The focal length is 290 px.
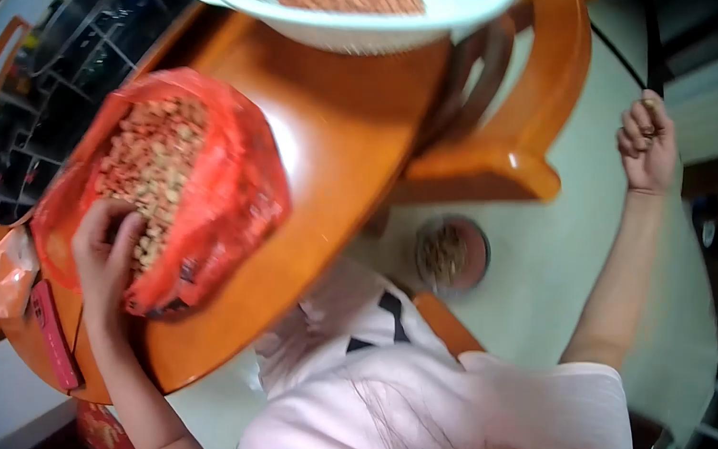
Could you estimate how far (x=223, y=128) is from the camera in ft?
0.680

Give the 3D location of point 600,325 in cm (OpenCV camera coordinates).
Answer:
(28.5, 11.5, 24.1)

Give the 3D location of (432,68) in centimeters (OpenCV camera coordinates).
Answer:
(7.8, -17.0, 27.8)

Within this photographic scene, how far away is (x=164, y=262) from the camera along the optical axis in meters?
0.213

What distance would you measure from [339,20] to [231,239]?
0.212m

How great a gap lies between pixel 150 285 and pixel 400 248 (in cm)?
108.8

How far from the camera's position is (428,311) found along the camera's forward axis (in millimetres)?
598

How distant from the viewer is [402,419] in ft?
0.611

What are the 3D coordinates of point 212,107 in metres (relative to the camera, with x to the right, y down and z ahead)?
(-0.115, -0.093, 0.196)

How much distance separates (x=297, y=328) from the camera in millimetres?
538

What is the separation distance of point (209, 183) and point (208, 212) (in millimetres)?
24

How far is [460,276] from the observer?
872mm

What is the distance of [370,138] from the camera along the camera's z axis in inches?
10.83

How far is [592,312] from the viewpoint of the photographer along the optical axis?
0.859ft

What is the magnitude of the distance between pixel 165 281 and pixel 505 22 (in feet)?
1.896

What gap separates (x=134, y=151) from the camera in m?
0.242
